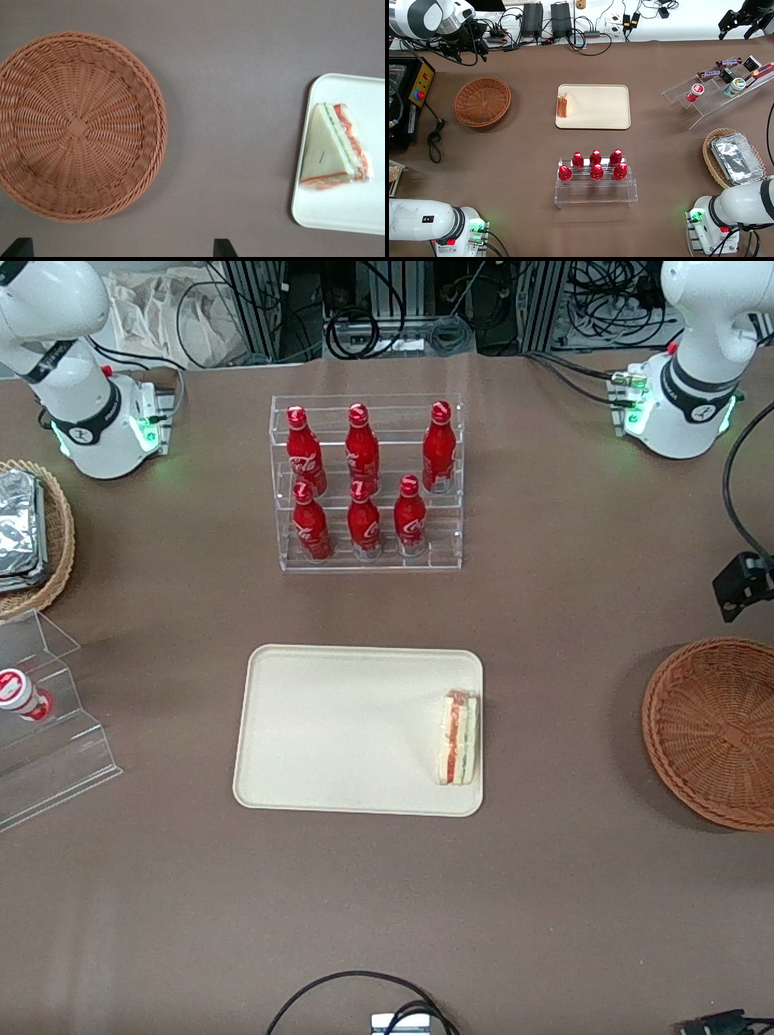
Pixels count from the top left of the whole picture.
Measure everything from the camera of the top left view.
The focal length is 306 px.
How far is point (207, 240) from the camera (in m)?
0.54
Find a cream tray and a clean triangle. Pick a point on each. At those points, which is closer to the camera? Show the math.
Cream tray: pixel (344, 216), depth ≈ 53.7 cm
Clean triangle: pixel (332, 150), depth ≈ 45.8 cm
Depths: 45.8 < 53.7
Closer to the camera: clean triangle
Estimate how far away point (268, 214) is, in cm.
53.9
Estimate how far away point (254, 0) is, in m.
0.51
